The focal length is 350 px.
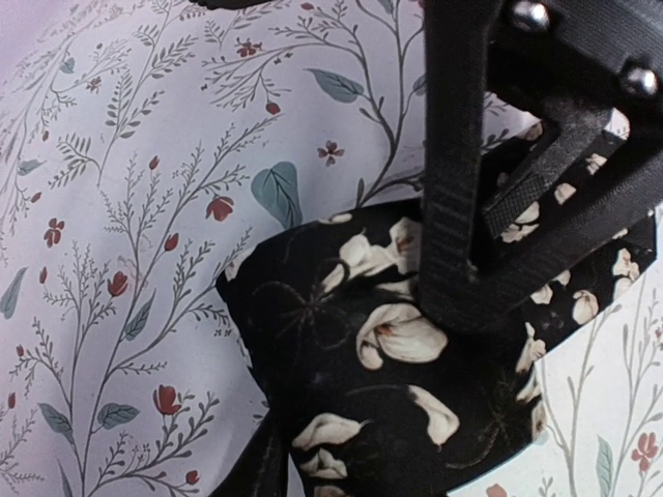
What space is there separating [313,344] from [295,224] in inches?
2.60

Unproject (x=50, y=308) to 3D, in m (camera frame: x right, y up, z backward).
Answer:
(-0.134, -0.031, -0.132)

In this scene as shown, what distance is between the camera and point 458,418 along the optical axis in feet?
0.193

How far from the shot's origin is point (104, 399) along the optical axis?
0.377 feet

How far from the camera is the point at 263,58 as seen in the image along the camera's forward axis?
0.540ft

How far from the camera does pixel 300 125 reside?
0.146m

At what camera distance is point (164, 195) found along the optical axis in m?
0.143

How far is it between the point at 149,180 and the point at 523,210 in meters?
0.152

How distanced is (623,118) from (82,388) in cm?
28.6

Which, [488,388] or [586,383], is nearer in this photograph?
[488,388]

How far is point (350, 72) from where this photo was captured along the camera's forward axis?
15.4 centimetres

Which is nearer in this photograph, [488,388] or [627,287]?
[488,388]

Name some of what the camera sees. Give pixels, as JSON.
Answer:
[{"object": "black tie", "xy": [342, 414]}]

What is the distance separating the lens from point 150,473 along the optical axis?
0.339ft

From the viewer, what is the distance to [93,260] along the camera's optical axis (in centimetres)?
13.7

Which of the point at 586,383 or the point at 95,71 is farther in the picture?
the point at 95,71

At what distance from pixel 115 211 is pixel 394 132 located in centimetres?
13.0

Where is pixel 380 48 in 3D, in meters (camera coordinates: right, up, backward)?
(0.026, 0.098, -0.158)
